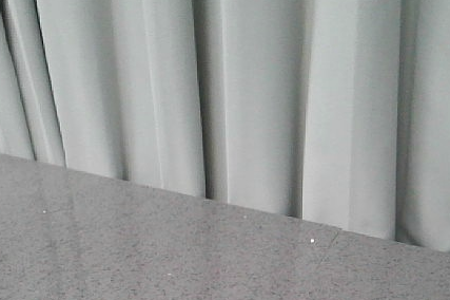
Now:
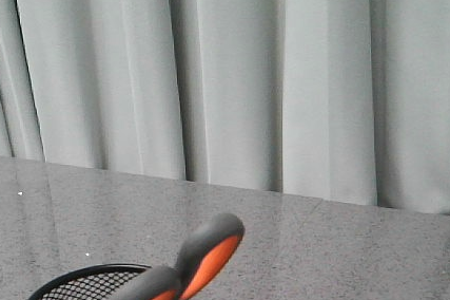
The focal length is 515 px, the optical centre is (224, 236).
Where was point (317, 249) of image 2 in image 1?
[333, 297]
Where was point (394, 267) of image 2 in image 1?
out of view
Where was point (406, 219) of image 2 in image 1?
[423, 259]
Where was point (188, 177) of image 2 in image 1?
[207, 195]
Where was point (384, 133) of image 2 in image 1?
[406, 167]
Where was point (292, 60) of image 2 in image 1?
[316, 94]
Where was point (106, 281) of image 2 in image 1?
out of view
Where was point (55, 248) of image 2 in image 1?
[80, 286]
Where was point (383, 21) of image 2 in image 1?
[411, 59]
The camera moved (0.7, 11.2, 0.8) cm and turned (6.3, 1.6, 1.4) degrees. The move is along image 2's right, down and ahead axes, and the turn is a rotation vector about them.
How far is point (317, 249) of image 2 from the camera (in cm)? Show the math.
In image 1: (333, 297)
Lens distortion: small
With the camera's turn undone = (333, 297) rotated by (-6.3, -1.6, -1.4) degrees = (322, 352)
Parallax in y = 352 − 249 = 103 px
Pixels from centre = 352 − 236 = 116 px
Depth = (focal length × move down − pixels from centre × move ahead) ÷ parallax = (515 × 11.2 − 116 × 0.8) ÷ 103 = (5768 − 92.8) ÷ 103 = 5675.2 ÷ 103 = 55.1 cm
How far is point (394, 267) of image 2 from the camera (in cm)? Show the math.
In image 1: out of view, so can't triangulate
Estimated depth ≈ 51.4 cm
